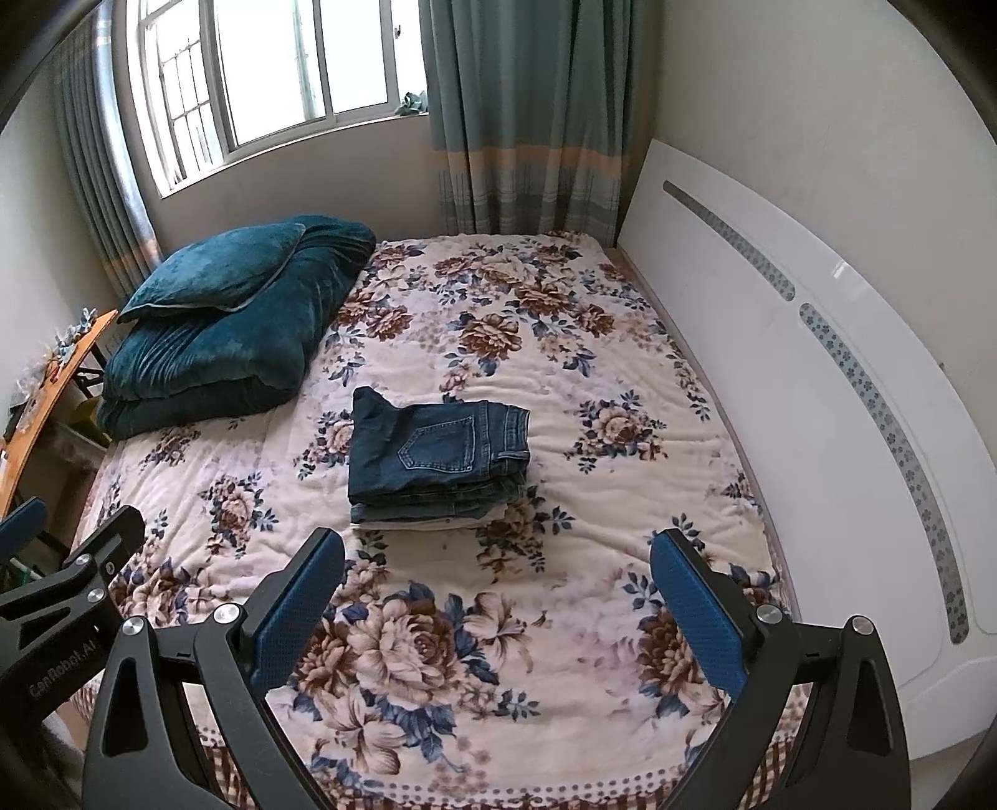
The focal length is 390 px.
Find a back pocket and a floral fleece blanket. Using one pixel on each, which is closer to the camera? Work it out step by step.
Back pocket: pixel (444, 448), depth ≈ 56.6 cm
Floral fleece blanket: pixel (514, 662), depth ≈ 46.8 cm
Compare the depths: 46.8 < 56.6
Answer: floral fleece blanket
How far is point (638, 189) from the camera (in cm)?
114.9
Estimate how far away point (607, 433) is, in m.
0.728
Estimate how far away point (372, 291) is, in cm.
104.5
